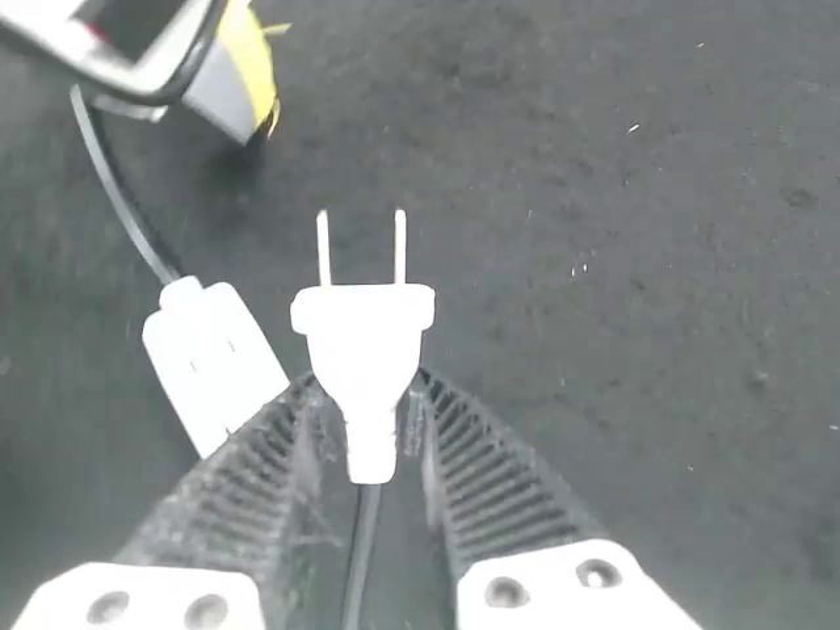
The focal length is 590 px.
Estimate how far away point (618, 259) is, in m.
0.23
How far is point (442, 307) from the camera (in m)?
0.21
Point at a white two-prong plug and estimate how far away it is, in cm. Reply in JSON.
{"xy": [361, 341], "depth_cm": 10.6}
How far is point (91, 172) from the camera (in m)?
0.19
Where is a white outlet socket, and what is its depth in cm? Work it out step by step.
Pixel: (210, 361)
Opposite edges: (162, 383), (259, 329)
Span in the image = √((259 - 162)² + (383 - 329)²) = 111 px
Actual span ≈ 3.3 cm
Distance from the camera = focal length × actual span / span in the image = 590 × 3.3 / 111 = 17.5 cm
